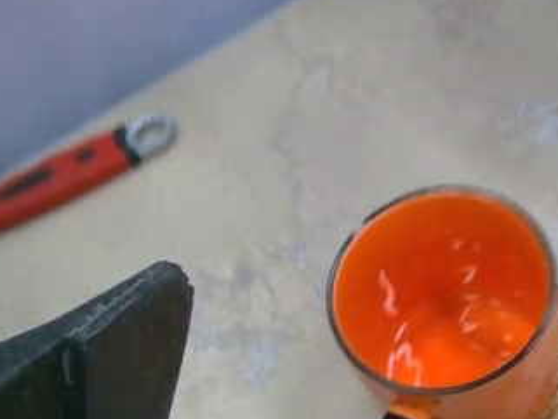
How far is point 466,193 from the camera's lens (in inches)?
11.34

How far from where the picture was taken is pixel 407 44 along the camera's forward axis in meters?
0.498

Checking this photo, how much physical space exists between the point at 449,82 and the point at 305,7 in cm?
14.0

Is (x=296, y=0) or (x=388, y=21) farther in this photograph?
(x=296, y=0)

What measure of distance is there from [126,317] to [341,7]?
1.503ft

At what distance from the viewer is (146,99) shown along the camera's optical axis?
542 millimetres

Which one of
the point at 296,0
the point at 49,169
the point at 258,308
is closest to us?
the point at 258,308

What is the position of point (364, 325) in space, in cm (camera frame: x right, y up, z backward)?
(3.5, -4.7, -30.3)

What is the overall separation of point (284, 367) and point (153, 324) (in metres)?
0.263

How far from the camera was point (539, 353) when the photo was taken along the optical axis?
0.888 feet

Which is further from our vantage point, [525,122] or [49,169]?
[49,169]

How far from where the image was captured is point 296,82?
1.663ft

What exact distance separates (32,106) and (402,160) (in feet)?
0.916

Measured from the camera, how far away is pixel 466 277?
1.035 feet

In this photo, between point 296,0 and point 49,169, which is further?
point 296,0

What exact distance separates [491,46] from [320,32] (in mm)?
122

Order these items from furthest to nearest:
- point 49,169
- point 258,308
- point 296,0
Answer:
point 296,0 → point 49,169 → point 258,308

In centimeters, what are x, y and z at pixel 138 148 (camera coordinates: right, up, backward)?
(-8.5, 3.9, -49.9)

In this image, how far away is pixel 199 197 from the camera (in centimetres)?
47.1

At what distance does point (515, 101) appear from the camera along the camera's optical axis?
441 mm

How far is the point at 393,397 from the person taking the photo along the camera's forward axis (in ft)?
0.893

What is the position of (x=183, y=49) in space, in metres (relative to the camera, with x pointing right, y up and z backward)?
(-0.070, 0.123, -0.599)
